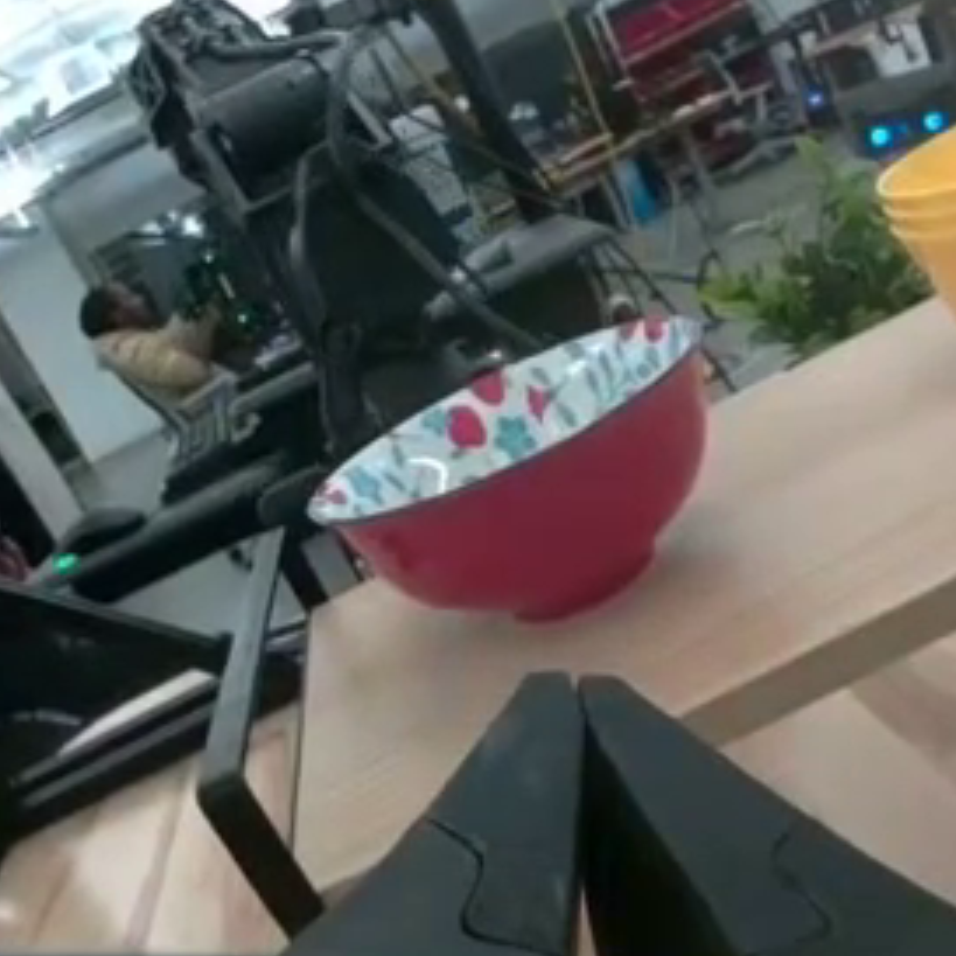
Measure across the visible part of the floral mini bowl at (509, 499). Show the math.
Physical size ≈ 9.5 cm
Edges: (387, 578), (706, 395)
Size in pixels = √((706 − 387)² + (578 − 395)²) = 368 px
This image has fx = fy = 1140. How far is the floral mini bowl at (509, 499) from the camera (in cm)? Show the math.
Distance = focal length × physical size ÷ size in pixels = 1140 × 9.5 ÷ 368 = 29.4 cm
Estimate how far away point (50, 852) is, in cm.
73.6
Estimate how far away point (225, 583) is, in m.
1.176
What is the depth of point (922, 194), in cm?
30.9
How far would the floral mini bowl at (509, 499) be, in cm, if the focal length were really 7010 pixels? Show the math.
Distance = focal length × physical size ÷ size in pixels = 7010 × 9.5 ÷ 368 = 181.0 cm
